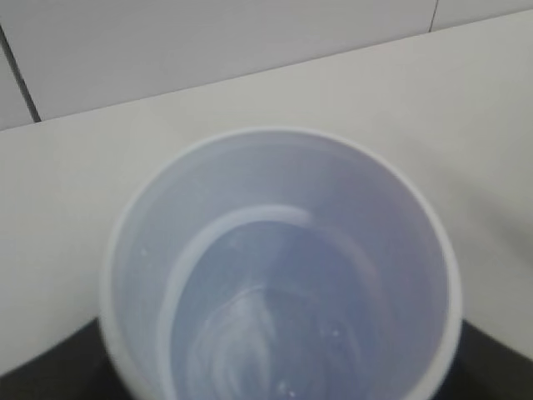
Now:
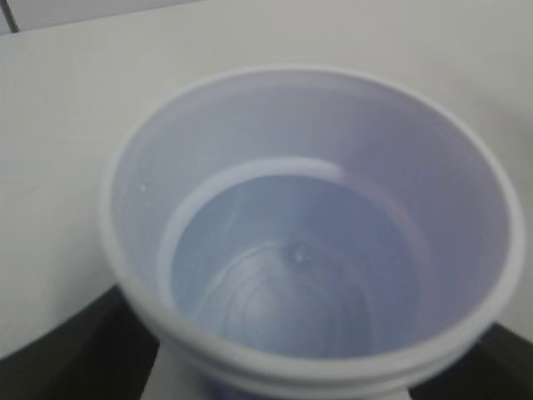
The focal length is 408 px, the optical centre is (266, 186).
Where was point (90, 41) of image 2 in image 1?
[104, 131]
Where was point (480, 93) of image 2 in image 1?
[443, 172]
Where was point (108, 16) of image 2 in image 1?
[119, 106]
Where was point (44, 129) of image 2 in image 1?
[66, 217]
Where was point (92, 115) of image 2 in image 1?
[107, 202]
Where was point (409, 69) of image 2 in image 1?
[381, 150]
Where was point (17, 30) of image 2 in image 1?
[39, 120]
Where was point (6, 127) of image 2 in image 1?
[33, 217]
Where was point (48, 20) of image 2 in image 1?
[67, 112]
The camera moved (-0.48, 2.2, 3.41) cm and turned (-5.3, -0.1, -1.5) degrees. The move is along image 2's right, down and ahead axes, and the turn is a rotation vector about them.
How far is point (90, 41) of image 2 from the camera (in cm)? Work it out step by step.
Match in image 1: (104, 131)
Lens distortion: small
Without the rotation = (104, 131) rotated by (5.3, 0.1, 1.5) degrees = (104, 88)
Parallax in y = 88 - 41 = 47 px
Pixels from centre = 88 - 186 = -98 px
Depth = (focal length × move down - pixels from centre × move ahead) / parallax = (408 × 2.2 - (-98) × 3.41) / 47 = (897.6 - (-334.18)) / 47 = 1231.78 / 47 = 26.2 cm
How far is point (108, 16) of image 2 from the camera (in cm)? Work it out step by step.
Match in image 1: (119, 106)
Lens distortion: small
Without the rotation = (119, 106) rotated by (5.3, 0.1, 1.5) degrees = (119, 62)
Parallax in y = 62 - 16 = 46 px
Pixels from centre = 62 - 186 = -124 px
Depth = (focal length × move down - pixels from centre × move ahead) / parallax = (408 × 2.2 - (-124) × 3.41) / 46 = (897.6 - (-422.84)) / 46 = 1320.44 / 46 = 28.7 cm
